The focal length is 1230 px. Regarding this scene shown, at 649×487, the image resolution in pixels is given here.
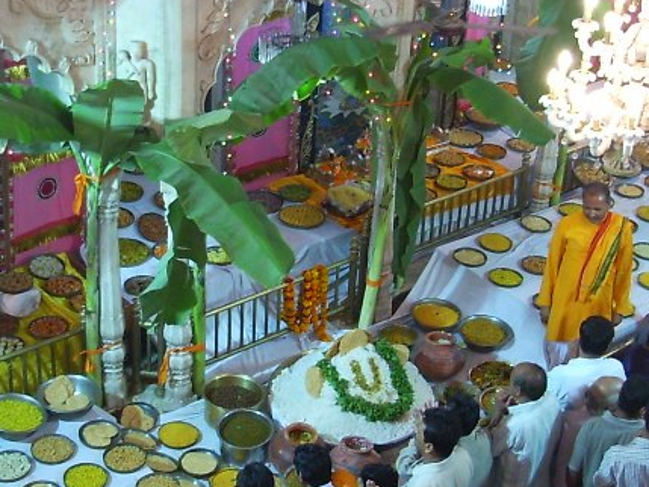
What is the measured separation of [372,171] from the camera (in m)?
8.75

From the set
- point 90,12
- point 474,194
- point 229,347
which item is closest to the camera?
point 90,12

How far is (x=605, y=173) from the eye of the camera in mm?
10659

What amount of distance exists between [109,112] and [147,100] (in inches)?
27.7

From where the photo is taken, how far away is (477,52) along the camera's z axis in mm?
7842

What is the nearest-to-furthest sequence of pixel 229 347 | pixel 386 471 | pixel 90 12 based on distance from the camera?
pixel 386 471 < pixel 90 12 < pixel 229 347

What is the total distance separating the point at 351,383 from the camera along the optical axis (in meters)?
7.50

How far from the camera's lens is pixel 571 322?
8.11 metres

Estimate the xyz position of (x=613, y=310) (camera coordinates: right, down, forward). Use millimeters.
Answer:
(1882, 438, 8089)

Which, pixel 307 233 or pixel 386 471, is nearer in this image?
pixel 386 471

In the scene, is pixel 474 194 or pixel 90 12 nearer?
pixel 90 12

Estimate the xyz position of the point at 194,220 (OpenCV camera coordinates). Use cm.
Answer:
(-66, -12, 630)

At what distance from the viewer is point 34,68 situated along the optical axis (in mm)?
8472

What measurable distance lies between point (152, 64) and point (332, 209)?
2.75 meters

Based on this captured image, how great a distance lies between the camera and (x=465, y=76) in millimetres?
7745

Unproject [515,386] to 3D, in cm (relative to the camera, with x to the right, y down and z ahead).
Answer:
(95, 71, 622)

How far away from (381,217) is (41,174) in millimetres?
2674

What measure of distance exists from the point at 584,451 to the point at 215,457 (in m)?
2.20

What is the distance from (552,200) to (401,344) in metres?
2.47

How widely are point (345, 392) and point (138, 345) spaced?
1.46m

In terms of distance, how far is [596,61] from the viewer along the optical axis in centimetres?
1104

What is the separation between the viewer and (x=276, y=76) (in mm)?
6792
